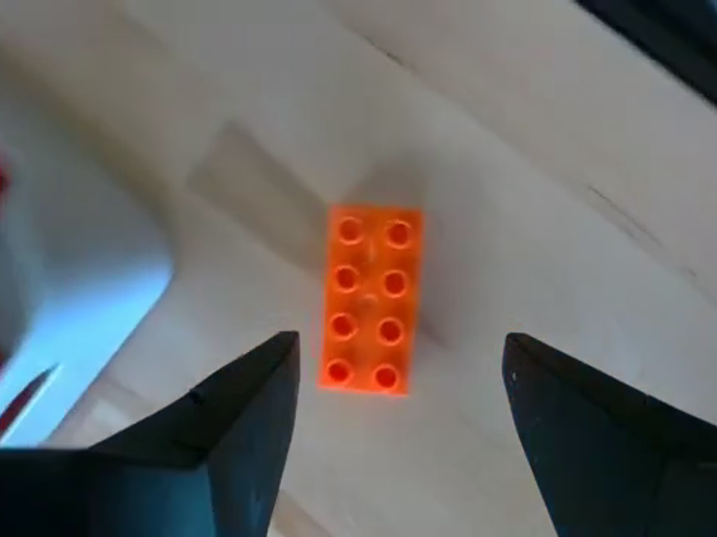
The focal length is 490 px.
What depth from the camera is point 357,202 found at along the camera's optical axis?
182mm

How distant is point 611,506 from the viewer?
6.8cm

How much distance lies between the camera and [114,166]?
0.190 metres

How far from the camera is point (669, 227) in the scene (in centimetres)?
17.3

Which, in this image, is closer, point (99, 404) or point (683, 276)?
point (683, 276)

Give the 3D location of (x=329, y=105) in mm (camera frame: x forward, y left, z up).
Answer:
(180, 11, 61)

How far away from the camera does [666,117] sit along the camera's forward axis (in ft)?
0.554

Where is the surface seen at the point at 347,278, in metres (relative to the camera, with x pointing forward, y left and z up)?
(0.163, 0.004, -0.003)

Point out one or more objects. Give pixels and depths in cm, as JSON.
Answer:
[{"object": "orange brick", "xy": [371, 300], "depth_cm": 16.3}]

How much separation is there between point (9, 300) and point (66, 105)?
0.084 m

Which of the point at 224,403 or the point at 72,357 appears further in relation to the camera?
the point at 72,357

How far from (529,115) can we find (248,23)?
10.8 cm

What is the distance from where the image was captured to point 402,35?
0.174 meters

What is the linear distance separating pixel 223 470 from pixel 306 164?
0.137 metres

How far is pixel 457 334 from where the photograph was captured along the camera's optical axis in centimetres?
18.5

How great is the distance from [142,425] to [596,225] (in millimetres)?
164

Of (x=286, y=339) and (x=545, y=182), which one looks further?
(x=545, y=182)

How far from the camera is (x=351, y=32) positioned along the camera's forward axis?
0.176m
